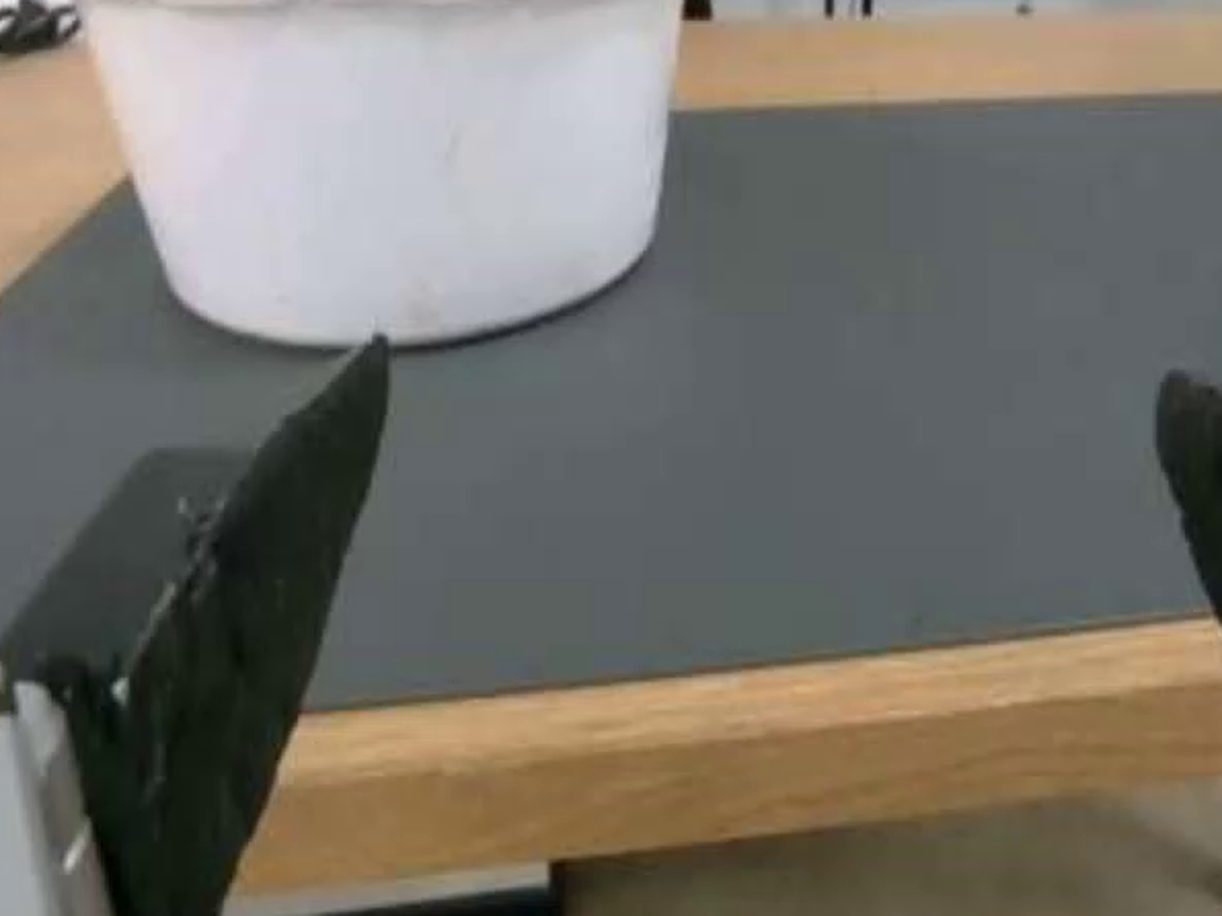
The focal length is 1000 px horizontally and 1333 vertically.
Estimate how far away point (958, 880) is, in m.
1.184
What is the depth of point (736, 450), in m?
0.299
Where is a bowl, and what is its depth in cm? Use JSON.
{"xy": [385, 111], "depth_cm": 30.1}
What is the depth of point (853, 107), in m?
0.589
